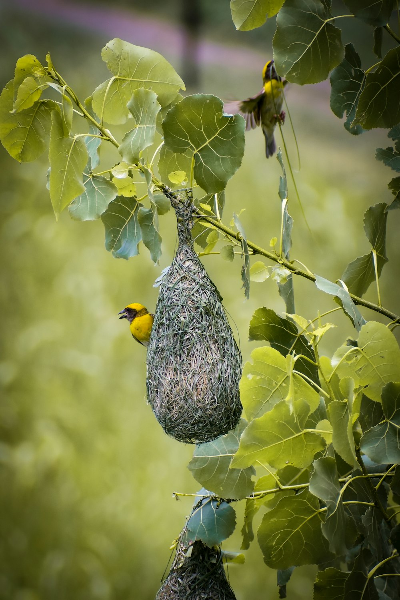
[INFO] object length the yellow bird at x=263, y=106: 0.5 ft
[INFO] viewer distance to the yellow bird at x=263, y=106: 4.0 ft
